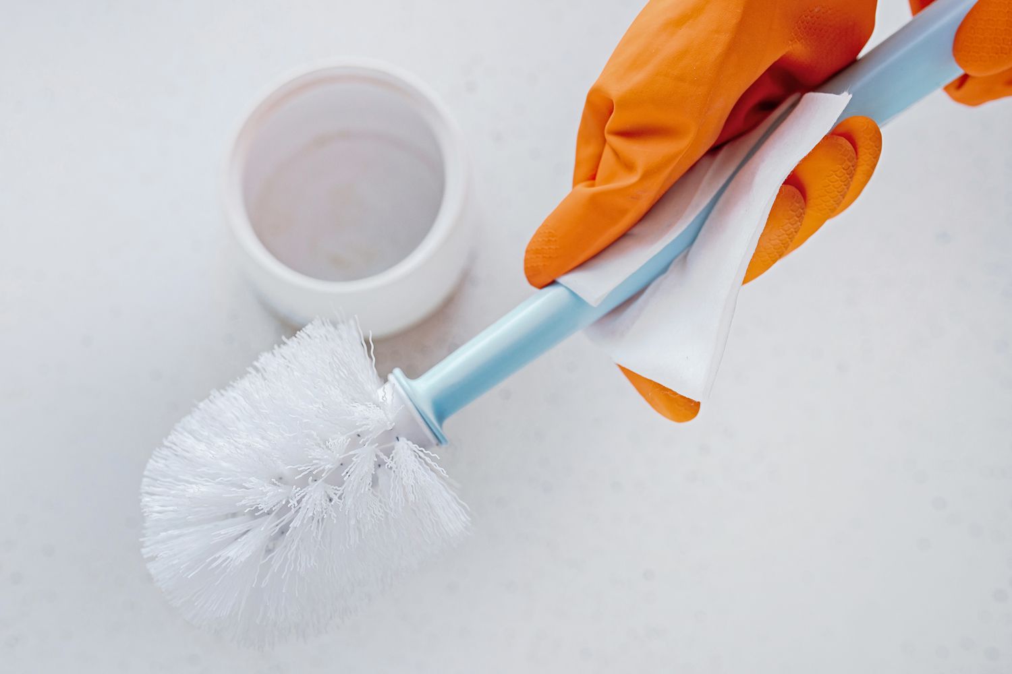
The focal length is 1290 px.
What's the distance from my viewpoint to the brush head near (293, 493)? 42.0cm
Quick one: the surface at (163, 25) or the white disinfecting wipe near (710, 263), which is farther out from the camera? the surface at (163, 25)
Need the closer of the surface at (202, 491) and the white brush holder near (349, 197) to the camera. the surface at (202, 491)
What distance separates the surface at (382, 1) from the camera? 56.2cm
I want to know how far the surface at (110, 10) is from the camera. 55.8cm
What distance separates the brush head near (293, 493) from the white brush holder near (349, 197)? 15.3cm
